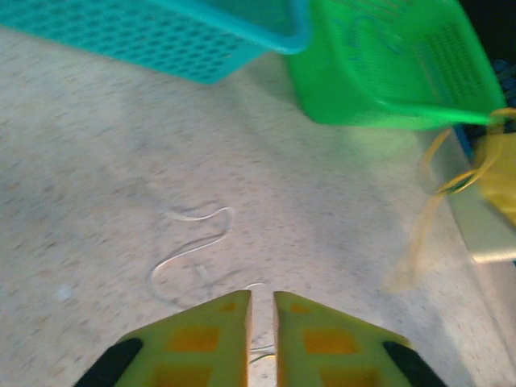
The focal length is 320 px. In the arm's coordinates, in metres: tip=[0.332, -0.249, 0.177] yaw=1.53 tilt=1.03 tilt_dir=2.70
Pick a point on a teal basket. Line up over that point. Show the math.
Teal basket: at (197, 40)
Spot straight below the gripper: (138, 323)
Gap right in the picture ~ -0.007 m, after correcting for the viewing angle (in raw pixels, the point is right of the landing spot)
Gap up in the picture ~ 0.194 m
Picture right, in the arm's axes = (cos(yaw), sin(yaw)) = (cos(1.53), sin(1.53)) = (0.041, 0.999)
Picture up, in the arm's axes = (-sin(yaw), cos(yaw)) = (-0.999, 0.041)
Move = gap right * picture right + gap up * picture up = -0.007 * (0.041, 0.999) + 0.194 * (-0.999, 0.041) = (-0.194, 0.001) m
Goal = tip + move = (0.332, -0.249) + (-0.194, 0.001) = (0.138, -0.248) m
Distance to move = sqrt((-0.194)**2 + 0.001**2) = 0.194 m
Lined up before moving (within 0.02 m)? 0.194 >= 0.02, so no
